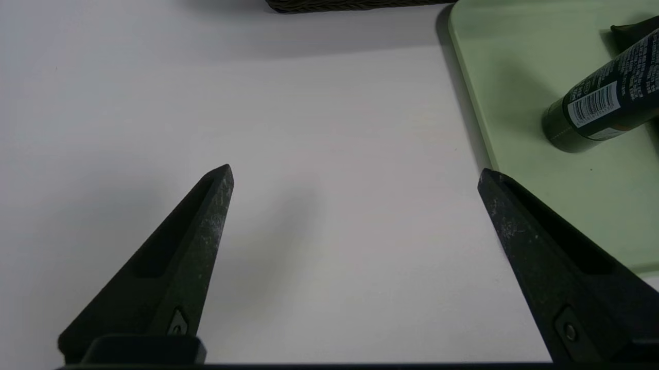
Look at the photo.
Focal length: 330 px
Operator: distance from camera to the spot at pixel (645,184) (centimetres)? Round it. Return JSON.
Robot: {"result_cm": 27}
Operator: How far does the camera sit from the spot at pixel (252,220) (centimetres)? Round it. Return JSON.
Robot: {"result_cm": 25}
Operator: Depth to the spot at pixel (157,257), please. I need it in centimetres. Round it. Return JSON.
Robot: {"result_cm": 8}
Operator: How far is the spot at pixel (509,211) from where the picture was taken (centimetres)? Round it. Return JSON.
Robot: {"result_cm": 10}
Operator: The spot at pixel (564,327) — depth (centimetres)? Round it. Return JSON.
Robot: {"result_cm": 8}
Operator: What is the depth value of the spot at pixel (535,99) (centimetres)? Round it. Return JSON.
Robot: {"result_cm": 29}
Operator: At what distance from the camera does the spot at pixel (299,327) appear (centimetres)? Round it. Return JSON.
Robot: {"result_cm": 22}
